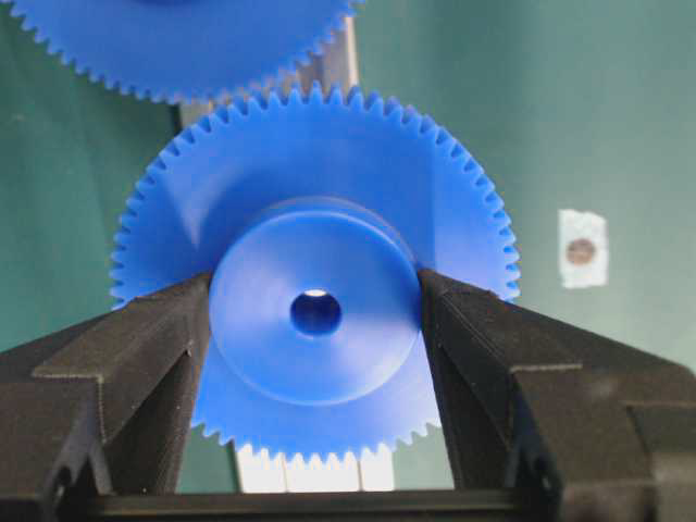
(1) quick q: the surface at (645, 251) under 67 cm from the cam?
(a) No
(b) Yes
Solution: b
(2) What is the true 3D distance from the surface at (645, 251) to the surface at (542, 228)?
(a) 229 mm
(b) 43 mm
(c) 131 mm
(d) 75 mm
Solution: b
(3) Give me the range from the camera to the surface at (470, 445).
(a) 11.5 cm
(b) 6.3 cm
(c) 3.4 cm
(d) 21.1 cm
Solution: a
